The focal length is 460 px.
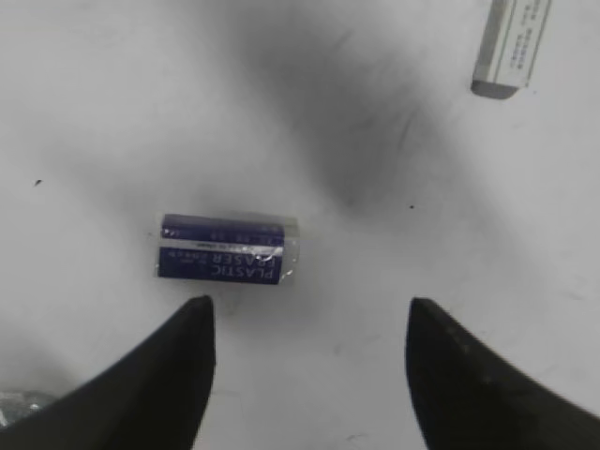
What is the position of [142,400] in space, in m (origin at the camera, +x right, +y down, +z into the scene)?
(-0.025, 0.031, 0.074)

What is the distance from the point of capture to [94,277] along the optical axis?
169 mm

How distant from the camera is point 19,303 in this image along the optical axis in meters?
0.168

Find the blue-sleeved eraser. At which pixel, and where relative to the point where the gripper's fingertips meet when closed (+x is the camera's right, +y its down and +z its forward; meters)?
(223,249), offset (-0.029, -0.017, 0.042)

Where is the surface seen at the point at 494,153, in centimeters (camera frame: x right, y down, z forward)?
(7.4, -2.1, 17.7)

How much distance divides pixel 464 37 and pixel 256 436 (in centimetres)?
18.2

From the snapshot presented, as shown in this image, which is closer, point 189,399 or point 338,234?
point 189,399

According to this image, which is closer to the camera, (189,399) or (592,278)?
(189,399)

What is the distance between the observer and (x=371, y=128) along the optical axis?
16.7 centimetres

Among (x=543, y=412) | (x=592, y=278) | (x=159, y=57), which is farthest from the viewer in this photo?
(x=592, y=278)

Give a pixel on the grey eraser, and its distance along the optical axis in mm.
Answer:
(511, 47), 156 mm

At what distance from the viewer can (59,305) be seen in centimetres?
17.1

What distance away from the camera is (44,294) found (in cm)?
16.8

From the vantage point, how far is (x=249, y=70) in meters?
0.154

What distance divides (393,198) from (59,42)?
12.4cm

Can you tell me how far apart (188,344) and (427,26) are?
12.8 cm

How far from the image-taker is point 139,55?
0.148 meters

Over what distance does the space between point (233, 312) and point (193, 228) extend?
0.138 feet

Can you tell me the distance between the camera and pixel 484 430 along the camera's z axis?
0.075m
